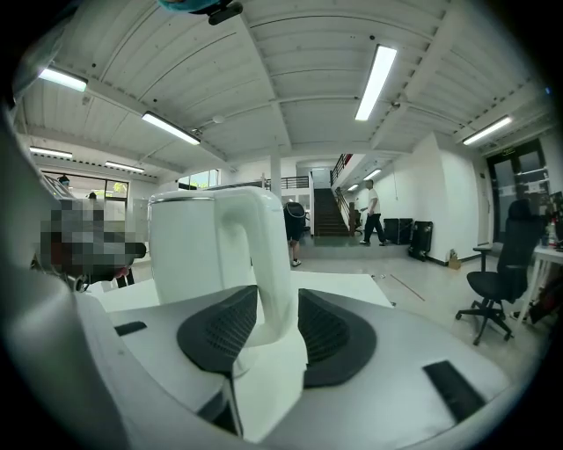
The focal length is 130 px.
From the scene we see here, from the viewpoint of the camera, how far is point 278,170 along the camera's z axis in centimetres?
295.3

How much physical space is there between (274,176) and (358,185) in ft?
10.486

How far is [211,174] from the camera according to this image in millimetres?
4442

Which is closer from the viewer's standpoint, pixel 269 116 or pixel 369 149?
pixel 269 116

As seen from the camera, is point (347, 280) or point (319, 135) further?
point (319, 135)

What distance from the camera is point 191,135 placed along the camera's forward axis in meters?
1.769

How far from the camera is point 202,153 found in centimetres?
290.8

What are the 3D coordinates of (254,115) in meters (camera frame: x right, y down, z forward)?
(-0.459, -1.893, 1.841)

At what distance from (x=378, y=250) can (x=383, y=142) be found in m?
2.436

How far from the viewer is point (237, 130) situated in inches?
87.08

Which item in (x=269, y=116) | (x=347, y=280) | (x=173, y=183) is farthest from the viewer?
(x=173, y=183)

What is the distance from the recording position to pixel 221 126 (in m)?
2.013

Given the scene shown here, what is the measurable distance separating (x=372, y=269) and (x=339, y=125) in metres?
2.740

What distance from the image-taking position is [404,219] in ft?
8.154

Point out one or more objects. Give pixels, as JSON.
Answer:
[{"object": "handle", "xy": [263, 263]}]

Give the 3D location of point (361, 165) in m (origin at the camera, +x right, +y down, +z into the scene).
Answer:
(2.273, -1.747, 3.243)

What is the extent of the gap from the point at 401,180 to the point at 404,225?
1.229 m

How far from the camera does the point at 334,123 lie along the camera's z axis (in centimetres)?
198.4
